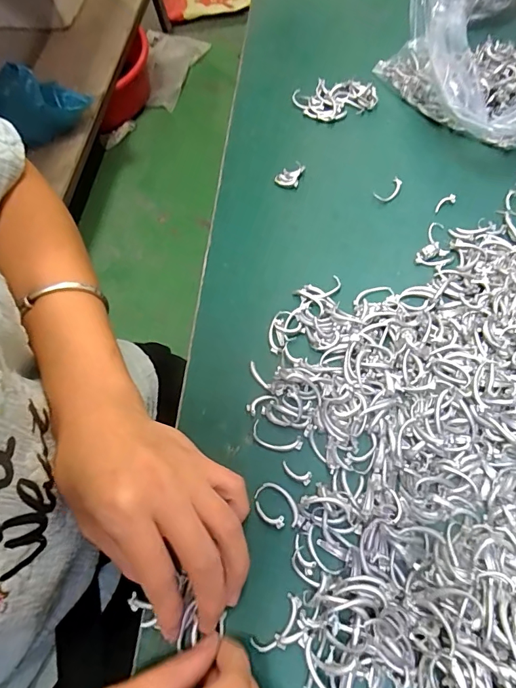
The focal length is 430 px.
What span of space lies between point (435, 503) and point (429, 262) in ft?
0.56

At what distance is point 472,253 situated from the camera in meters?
0.30

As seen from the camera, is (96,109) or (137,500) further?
(96,109)

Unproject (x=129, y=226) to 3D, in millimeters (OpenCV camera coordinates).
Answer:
(-382, -359, 1327)

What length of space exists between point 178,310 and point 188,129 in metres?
0.57

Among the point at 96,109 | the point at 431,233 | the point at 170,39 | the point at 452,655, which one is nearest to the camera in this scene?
the point at 452,655

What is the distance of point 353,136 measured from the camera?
1.223 feet

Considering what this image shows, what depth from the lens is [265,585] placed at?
0.816ft

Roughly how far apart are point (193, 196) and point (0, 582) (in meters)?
1.16

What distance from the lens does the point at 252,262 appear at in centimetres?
33.3

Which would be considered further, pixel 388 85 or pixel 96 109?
pixel 96 109

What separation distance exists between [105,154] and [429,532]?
1460 millimetres

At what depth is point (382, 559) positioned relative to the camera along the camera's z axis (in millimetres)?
242

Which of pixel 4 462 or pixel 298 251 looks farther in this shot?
pixel 298 251

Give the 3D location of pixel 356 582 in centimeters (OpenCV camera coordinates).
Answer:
(5.4, 12.8, 23.5)

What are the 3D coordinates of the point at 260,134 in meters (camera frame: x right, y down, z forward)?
(0.004, -0.192, 0.385)

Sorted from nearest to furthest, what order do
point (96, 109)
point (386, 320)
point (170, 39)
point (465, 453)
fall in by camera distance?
point (465, 453)
point (386, 320)
point (96, 109)
point (170, 39)

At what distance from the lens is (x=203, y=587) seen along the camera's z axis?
0.22m

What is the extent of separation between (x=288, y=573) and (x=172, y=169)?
1263mm

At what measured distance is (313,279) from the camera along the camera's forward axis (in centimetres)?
31.7

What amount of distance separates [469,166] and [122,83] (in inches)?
52.66

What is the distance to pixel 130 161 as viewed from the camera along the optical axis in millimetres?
1361

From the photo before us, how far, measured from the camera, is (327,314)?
0.990ft
